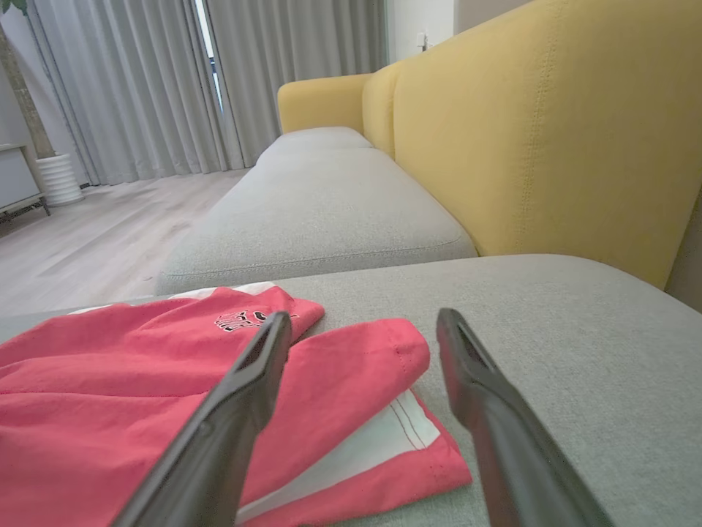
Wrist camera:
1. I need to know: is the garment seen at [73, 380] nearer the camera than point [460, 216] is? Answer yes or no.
Yes
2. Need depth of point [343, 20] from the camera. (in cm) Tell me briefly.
The distance from the camera to point [343, 20] is 313.9 cm.
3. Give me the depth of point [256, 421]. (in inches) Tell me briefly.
Measured from the camera, point [256, 421] is 3.0 in away.
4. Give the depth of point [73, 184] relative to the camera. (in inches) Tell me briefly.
In camera coordinates, point [73, 184] has a depth of 112.9 in.
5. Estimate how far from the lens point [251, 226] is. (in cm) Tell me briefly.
In this image, the depth of point [251, 226] is roughly 66.5 cm.
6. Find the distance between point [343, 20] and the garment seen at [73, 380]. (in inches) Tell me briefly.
The distance separating point [343, 20] and the garment seen at [73, 380] is roughly 141.3 in.
